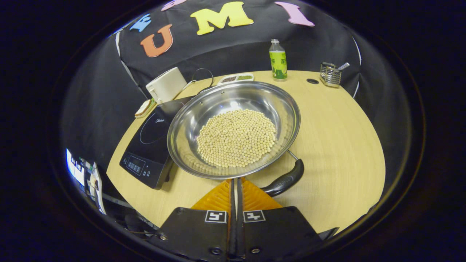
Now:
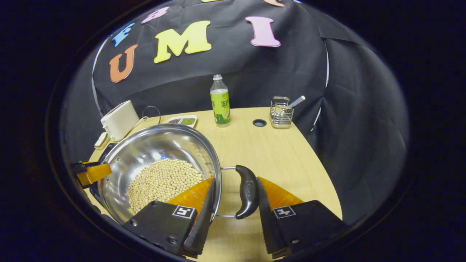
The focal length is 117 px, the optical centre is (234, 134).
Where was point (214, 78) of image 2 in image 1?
[272, 41]
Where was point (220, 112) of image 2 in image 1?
[279, 68]
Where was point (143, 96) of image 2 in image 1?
[188, 64]
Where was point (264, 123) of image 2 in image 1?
[316, 82]
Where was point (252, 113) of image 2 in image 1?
[303, 74]
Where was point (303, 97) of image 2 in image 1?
[347, 64]
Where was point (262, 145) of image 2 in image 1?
[320, 97]
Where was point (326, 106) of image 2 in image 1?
[363, 81]
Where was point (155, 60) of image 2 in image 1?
[198, 33]
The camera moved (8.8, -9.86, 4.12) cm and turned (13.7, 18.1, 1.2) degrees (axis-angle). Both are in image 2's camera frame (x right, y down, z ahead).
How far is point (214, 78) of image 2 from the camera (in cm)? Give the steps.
Same point in image 1: (272, 41)
Lens distortion: too large to triangulate
Depth by eye ≈ 34.1 cm
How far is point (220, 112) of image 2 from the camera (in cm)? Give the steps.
Same point in image 1: (279, 68)
Lens distortion: too large to triangulate
Depth by eye ≈ 40.6 cm
